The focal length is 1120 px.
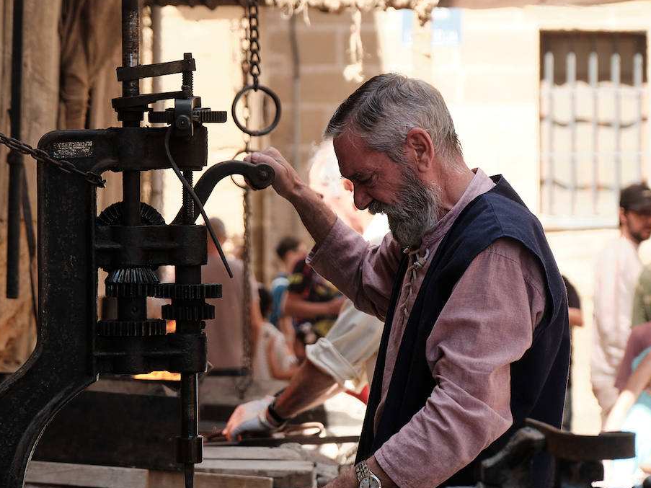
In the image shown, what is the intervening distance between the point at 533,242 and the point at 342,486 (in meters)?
0.62

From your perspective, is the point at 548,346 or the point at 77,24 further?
the point at 77,24

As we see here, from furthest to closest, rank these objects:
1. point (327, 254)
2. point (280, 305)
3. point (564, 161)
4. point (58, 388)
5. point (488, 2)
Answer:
1. point (564, 161)
2. point (280, 305)
3. point (488, 2)
4. point (327, 254)
5. point (58, 388)

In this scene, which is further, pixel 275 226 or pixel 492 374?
pixel 275 226

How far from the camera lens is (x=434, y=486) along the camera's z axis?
2191 millimetres

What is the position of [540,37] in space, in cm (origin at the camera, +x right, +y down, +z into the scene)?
(212, -204, 1122)

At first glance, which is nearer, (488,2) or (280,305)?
(488,2)

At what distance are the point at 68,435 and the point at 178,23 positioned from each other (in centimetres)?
394

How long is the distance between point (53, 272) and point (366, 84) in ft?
2.59

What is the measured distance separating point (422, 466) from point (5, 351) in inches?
112

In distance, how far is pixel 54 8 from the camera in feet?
16.8

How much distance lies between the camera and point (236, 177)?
7234mm

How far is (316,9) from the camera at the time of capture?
5.16 m

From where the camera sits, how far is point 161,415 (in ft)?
10.7

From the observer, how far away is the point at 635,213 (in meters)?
6.44

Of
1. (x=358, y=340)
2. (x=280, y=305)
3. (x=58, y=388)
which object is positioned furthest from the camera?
(x=280, y=305)

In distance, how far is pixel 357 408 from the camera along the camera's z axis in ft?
15.2

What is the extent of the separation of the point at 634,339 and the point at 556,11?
6441 millimetres

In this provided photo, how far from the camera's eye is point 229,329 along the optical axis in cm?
659

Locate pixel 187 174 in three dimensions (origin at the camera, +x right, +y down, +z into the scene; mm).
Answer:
(-272, -137, 2196)

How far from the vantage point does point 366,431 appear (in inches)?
99.6

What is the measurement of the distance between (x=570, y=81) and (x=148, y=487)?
892 cm

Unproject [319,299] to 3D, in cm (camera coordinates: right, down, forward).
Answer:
(-4, 38, 770)
